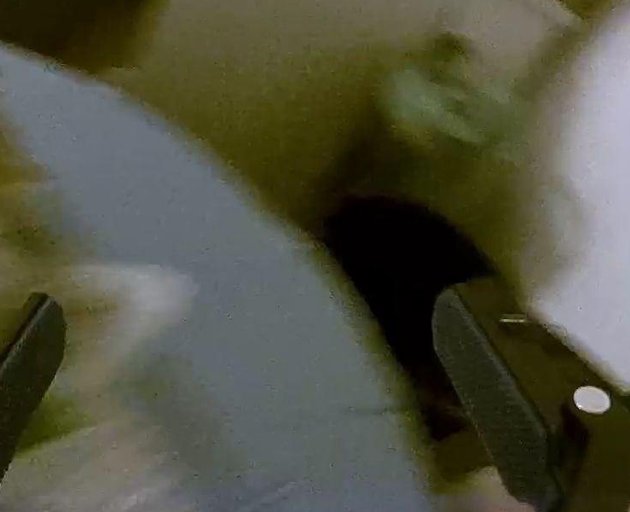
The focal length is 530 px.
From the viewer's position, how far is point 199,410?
23.8cm

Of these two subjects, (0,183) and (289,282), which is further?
(289,282)

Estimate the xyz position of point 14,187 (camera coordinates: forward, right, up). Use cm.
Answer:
(25.2, -16.3, 3.2)

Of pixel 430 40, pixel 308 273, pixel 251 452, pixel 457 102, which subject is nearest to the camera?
pixel 251 452

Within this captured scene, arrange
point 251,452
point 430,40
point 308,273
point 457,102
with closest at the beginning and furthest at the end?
point 251,452 < point 308,273 < point 457,102 < point 430,40

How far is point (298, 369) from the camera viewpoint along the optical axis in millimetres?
285

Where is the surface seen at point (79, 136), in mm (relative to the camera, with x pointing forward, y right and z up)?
(303, -149, 73)

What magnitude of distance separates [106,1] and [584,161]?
141.2 centimetres

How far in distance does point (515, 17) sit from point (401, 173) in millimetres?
310

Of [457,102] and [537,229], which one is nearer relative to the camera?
[457,102]

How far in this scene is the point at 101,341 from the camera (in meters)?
0.232

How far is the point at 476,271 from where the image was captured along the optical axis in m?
0.596

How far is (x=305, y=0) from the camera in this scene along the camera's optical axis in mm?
638

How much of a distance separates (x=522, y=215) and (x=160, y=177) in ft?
1.956

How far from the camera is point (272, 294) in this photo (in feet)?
1.014

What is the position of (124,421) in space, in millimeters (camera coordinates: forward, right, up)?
(214, -81, -76)

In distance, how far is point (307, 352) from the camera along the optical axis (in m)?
0.294

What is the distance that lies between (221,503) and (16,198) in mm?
187

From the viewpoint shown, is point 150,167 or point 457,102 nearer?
point 150,167

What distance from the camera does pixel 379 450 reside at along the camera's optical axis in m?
0.275

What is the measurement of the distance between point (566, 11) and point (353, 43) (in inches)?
13.35

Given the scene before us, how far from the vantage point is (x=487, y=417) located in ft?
0.300

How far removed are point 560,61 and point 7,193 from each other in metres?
0.796
